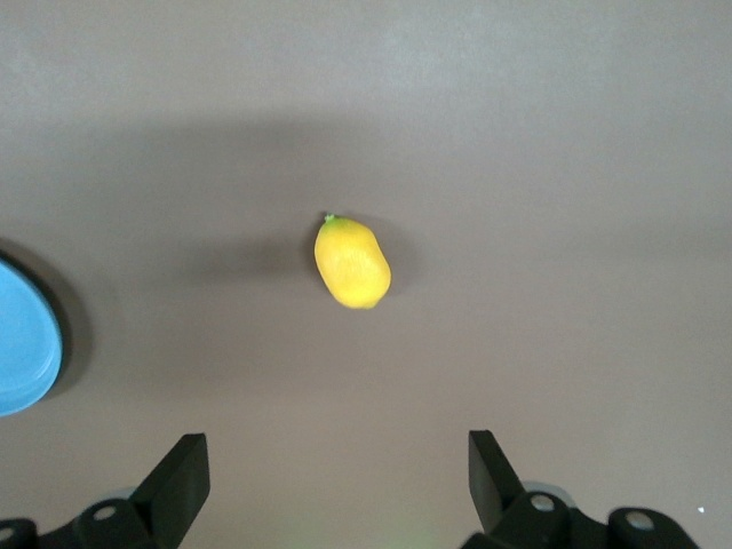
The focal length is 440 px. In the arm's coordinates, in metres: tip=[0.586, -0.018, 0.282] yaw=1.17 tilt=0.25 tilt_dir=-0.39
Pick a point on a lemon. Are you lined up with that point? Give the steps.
Lemon: pixel (355, 269)
Going straight down, the gripper lands at: (351, 250)
Offset right in the picture ~ 0.003 m
Offset up in the picture ~ -0.016 m
Picture right, in the arm's axes = (cos(yaw), sin(yaw)) = (cos(1.17), sin(1.17)) = (0.390, 0.921)
Picture up, in the arm's axes = (-sin(yaw), cos(yaw)) = (-0.921, 0.390)
Move = offset right * picture right + offset up * picture up = 0.003 * (0.390, 0.921) + (-0.016) * (-0.921, 0.390) = (0.016, -0.003) m
Goal = tip + move = (0.586, -0.018) + (0.016, -0.003) = (0.602, -0.021) m
Length of the move = sqrt(0.016**2 + (-0.003)**2) = 0.016 m
Lined up (within 0.02 m)? 0.016 < 0.02, so yes
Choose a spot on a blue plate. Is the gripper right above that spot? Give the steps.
Blue plate: pixel (31, 348)
Going straight down, the gripper lands at: (351, 250)
Offset right in the picture ~ -0.332 m
Offset up in the picture ~ -0.111 m
Picture right, in the arm's axes = (cos(yaw), sin(yaw)) = (cos(1.17), sin(1.17)) = (0.390, 0.921)
Picture up, in the arm's axes = (-sin(yaw), cos(yaw)) = (-0.921, 0.390)
Move = offset right * picture right + offset up * picture up = -0.332 * (0.390, 0.921) + (-0.111) * (-0.921, 0.390) = (-0.027, -0.349) m
Goal = tip + move = (0.586, -0.018) + (-0.027, -0.349) = (0.559, -0.367) m
Length of the move = sqrt((-0.027)**2 + (-0.349)**2) = 0.350 m
Lined up (within 0.02 m)? 0.350 >= 0.02, so no
